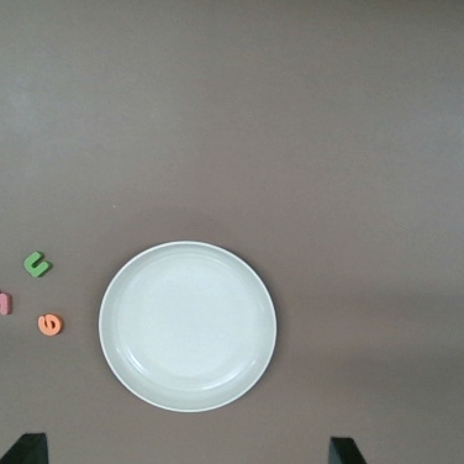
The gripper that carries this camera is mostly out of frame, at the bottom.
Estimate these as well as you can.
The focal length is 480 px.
The beige plate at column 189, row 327 is to the right of the end effector, true? (yes/no)
Answer:
No
In the direction the gripper is pointing, how far off is the beige plate, in m? Leave out the unit.
Answer:
0.388
